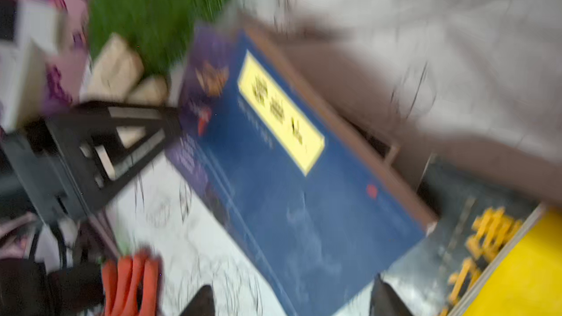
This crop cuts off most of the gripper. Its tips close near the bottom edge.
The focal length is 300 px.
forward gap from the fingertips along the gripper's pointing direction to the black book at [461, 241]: 0.060 metres
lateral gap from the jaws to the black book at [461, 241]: Right 0.095 metres
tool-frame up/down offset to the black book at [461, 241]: Down 0.038 metres
